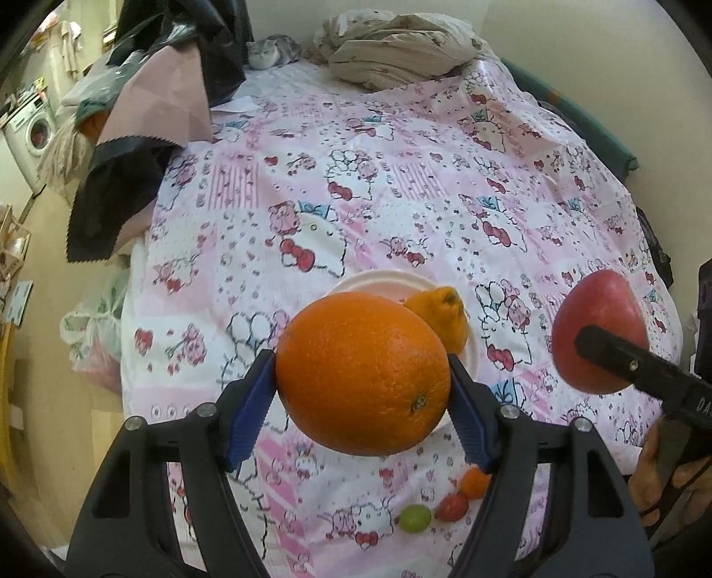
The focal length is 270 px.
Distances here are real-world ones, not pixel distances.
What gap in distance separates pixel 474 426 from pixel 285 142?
543 millimetres

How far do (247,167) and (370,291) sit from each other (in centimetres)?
30.6

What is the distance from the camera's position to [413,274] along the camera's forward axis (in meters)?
0.343

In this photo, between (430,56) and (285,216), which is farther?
(430,56)

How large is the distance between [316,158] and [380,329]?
0.454 m

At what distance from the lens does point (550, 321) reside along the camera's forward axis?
34.4 centimetres

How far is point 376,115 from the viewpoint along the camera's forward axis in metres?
0.596

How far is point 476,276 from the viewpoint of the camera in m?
0.382

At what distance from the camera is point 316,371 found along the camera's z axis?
0.280ft

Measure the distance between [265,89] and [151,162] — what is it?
583 mm

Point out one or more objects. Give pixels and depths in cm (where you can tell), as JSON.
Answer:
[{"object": "grey cat", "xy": [272, 51]}, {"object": "white plate", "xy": [383, 282], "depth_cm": 33.7}, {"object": "knobbly citrus", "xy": [441, 318], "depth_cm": 24.3}, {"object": "washing machine", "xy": [31, 134]}, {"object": "pink patterned bedspread", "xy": [401, 178], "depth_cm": 47.9}]

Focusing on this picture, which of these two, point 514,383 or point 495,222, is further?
point 495,222

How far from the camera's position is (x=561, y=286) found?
1.253 ft

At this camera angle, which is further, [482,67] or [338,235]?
[482,67]

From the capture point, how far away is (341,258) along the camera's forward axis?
0.361 m

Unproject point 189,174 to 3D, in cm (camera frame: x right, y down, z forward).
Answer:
(-28.5, -18.6, 37.4)

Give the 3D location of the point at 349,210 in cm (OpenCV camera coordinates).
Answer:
(-1.3, -11.5, 41.5)

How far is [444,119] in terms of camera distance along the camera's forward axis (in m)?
0.641
